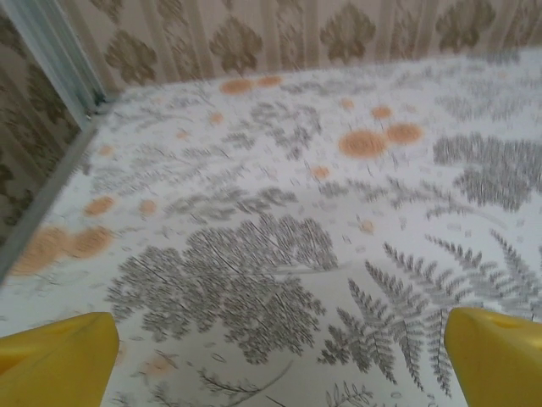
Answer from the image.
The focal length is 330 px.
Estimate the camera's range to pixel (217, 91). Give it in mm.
approximately 394 mm
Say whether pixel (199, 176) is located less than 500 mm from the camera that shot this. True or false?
true
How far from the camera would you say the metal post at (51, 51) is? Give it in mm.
approximately 397 mm
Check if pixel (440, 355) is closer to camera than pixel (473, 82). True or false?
true
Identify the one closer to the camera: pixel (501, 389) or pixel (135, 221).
pixel (501, 389)
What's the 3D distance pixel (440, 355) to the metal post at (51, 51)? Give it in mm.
approximately 500 mm
